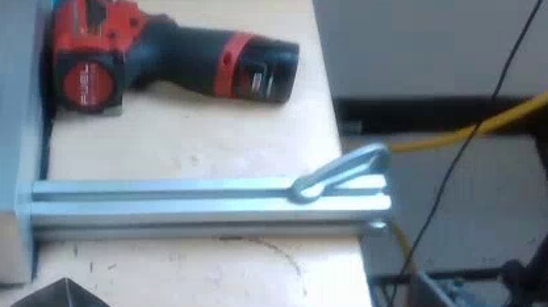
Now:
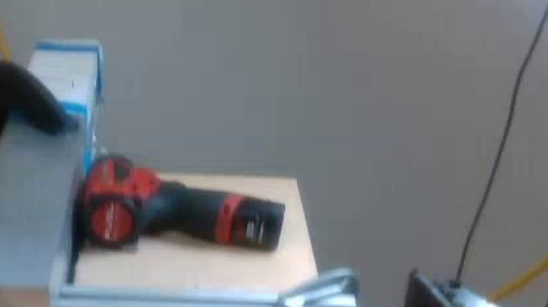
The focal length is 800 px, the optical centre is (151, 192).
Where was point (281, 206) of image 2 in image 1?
[295, 47]
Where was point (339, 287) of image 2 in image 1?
[366, 166]
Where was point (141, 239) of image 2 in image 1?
[125, 97]
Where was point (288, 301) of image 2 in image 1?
[305, 190]
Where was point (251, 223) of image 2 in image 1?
[258, 75]
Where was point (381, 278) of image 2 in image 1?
[389, 49]
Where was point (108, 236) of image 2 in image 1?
[85, 102]
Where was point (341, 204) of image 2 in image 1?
out of view
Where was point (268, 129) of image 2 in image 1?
out of view
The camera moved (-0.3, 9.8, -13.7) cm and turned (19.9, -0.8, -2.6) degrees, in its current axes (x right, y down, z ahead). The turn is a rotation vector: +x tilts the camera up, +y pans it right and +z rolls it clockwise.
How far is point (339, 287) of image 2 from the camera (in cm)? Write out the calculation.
In image 1: (366, 166)
Lens distortion: small
Corrected for the turn = (366, 166) rotated by (-19.9, 0.8, 2.6) degrees = (384, 464)
Shift in y = 464 - 287 = 177 px
Pixels from centre = 464 - 192 = 272 px
Depth = (focal length * move down - pixels from centre * move ahead) / shift = (800 * 9.8 - 272 * (-13.7)) / 177 = (7840 - (-3726.4)) / 177 = 11566.4 / 177 = 65.3 cm
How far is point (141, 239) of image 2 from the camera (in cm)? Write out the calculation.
In image 1: (125, 97)
Lens distortion: small
Corrected for the turn = (125, 97) rotated by (-19.9, 0.8, 2.6) degrees = (134, 378)
Shift in y = 378 - 239 = 139 px
Pixels from centre = 378 - 192 = 186 px
Depth = (focal length * move down - pixels from centre * move ahead) / shift = (800 * 9.8 - 186 * (-13.7)) / 139 = (7840 - (-2548.2)) / 139 = 10388.2 / 139 = 74.7 cm
